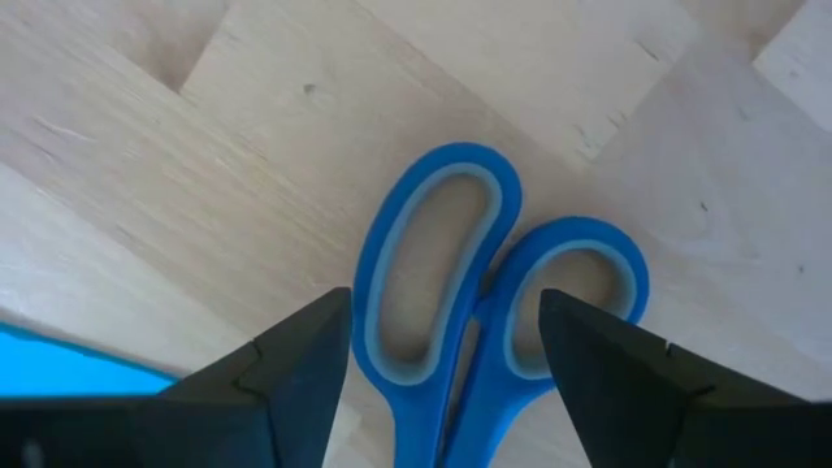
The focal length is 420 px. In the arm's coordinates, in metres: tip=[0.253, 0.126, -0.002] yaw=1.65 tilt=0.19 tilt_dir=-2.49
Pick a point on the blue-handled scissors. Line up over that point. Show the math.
Blue-handled scissors: at (481, 306)
Where the gripper would land: (456, 296)
Offset right in the image ≈ 0.007 m
Offset up in the image ≈ -0.004 m
Image right, in the arm's axes = (cos(yaw), sin(yaw)) = (cos(1.65), sin(1.65)) = (-0.079, 0.997)
Image up, in the arm's axes = (-sin(yaw), cos(yaw)) = (-0.997, -0.079)
Move = offset right × image right + offset up × image up = 0.007 × (-0.079, 0.997) + (-0.004) × (-0.997, -0.079) = (0.003, 0.007) m
Goal = tip + move = (0.253, 0.126) + (0.003, 0.007) = (0.256, 0.133) m
Length of the move = √(0.003² + 0.007²) = 0.008 m
Lined up before moving (within 0.02 m)? 0.008 < 0.02, so yes
